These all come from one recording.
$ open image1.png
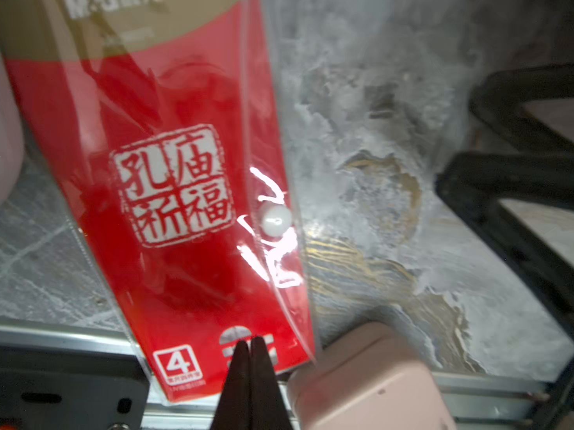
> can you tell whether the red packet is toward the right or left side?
left
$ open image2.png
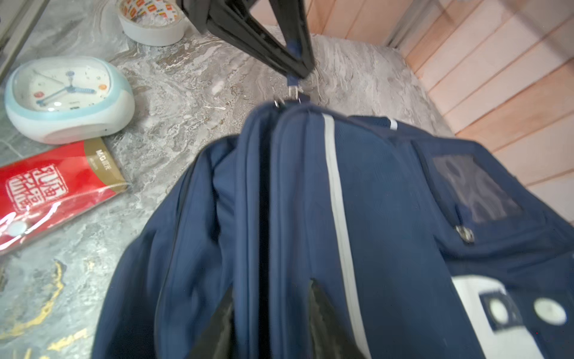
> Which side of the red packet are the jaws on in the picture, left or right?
right
